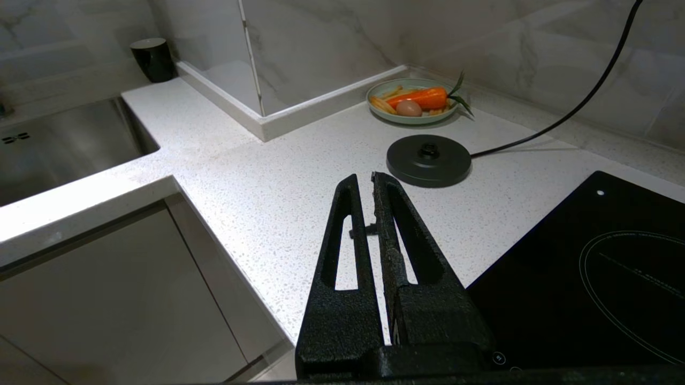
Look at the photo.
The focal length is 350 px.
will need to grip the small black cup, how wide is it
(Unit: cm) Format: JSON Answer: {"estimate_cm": 9}
